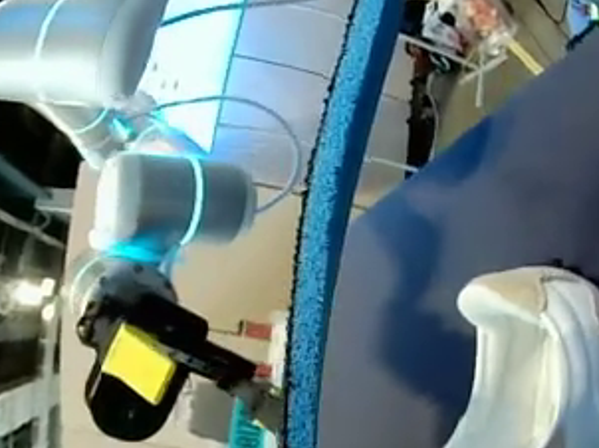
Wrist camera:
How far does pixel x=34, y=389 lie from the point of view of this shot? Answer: 5.67 meters
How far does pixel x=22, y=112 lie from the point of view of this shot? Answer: 5.19 meters
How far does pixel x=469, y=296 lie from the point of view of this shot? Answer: 0.21 meters
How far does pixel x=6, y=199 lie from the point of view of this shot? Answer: 5.35 meters
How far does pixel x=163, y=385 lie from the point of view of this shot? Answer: 0.28 meters
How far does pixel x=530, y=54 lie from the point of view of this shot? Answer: 1.56 meters
